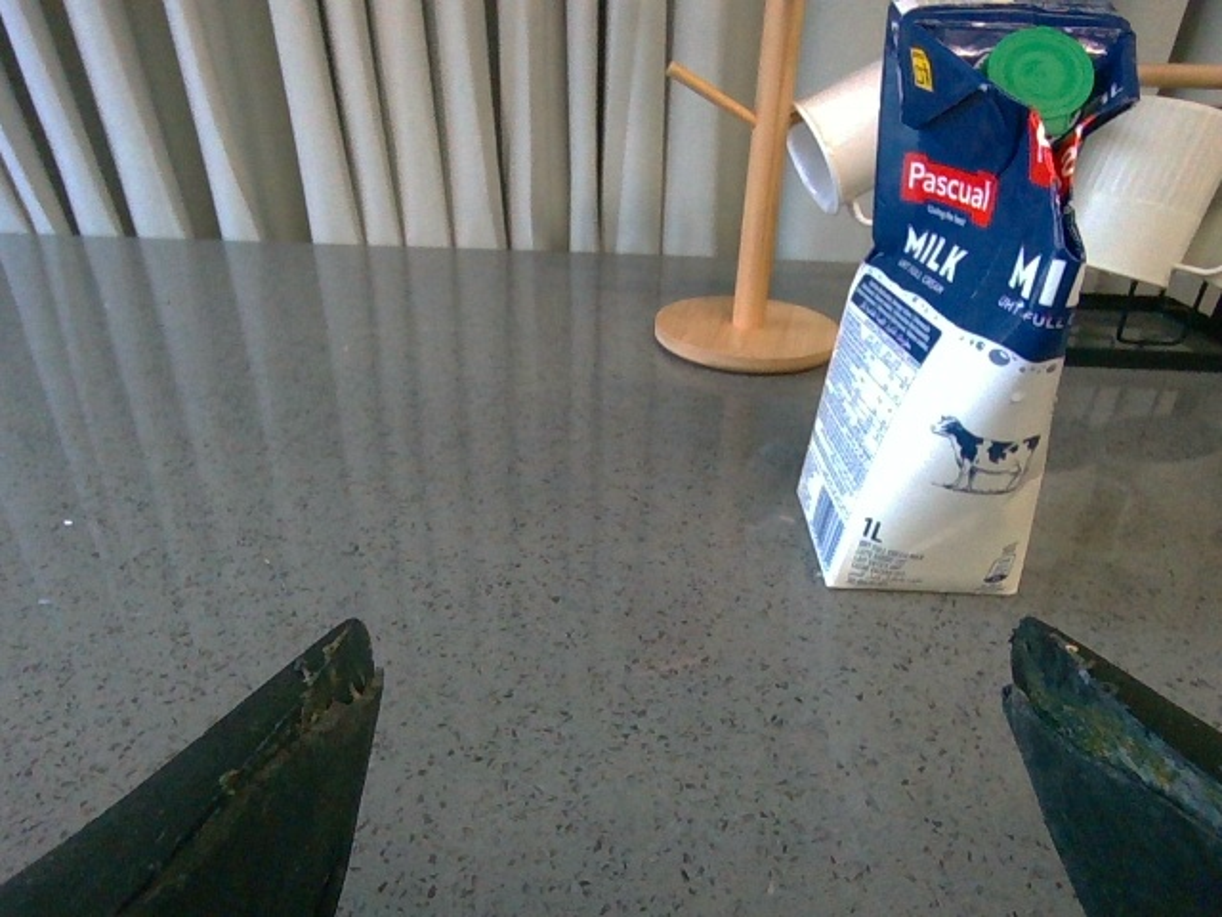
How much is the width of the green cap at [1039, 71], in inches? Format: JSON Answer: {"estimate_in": 1}
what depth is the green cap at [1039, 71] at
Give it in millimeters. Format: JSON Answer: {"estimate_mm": 214}
